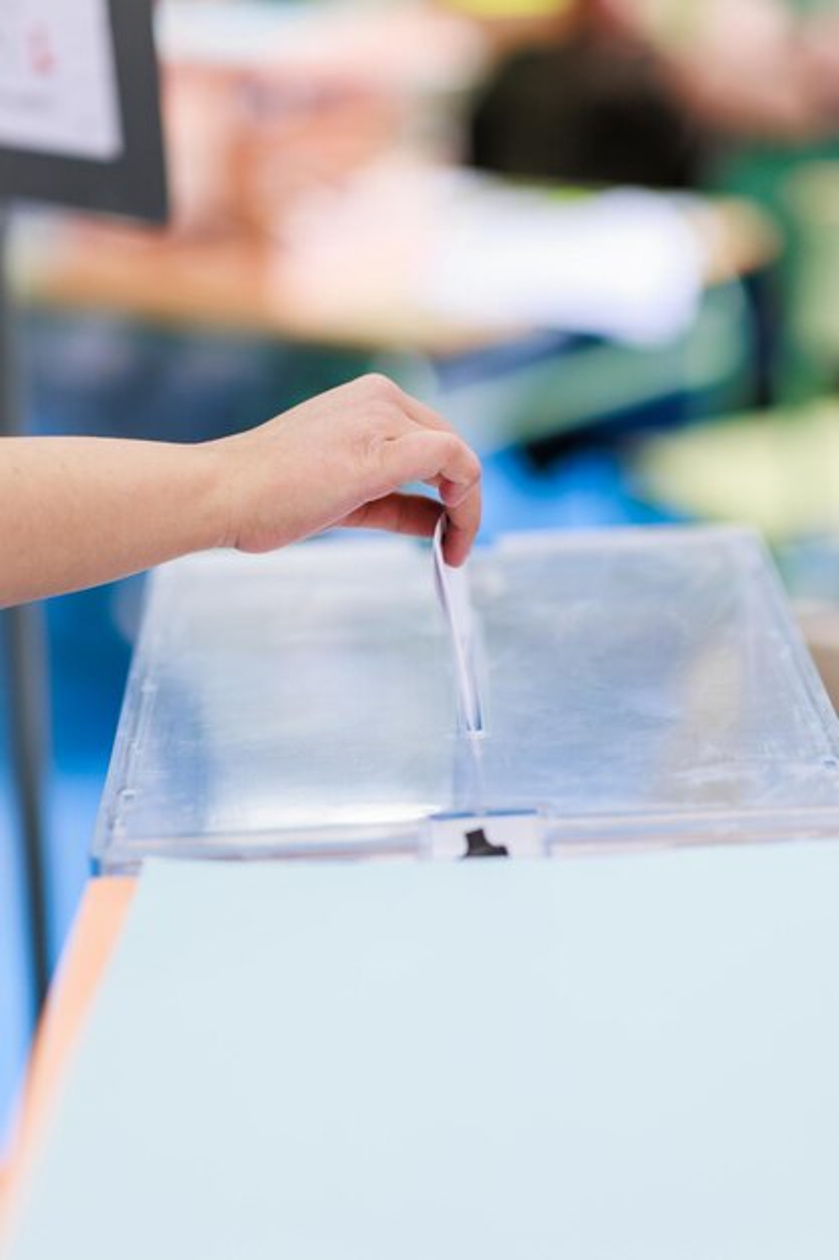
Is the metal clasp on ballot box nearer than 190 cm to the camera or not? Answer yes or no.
Yes
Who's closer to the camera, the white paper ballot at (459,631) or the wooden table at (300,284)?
The white paper ballot
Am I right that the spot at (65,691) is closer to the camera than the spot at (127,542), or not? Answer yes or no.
No
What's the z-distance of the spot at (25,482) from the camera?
127 cm
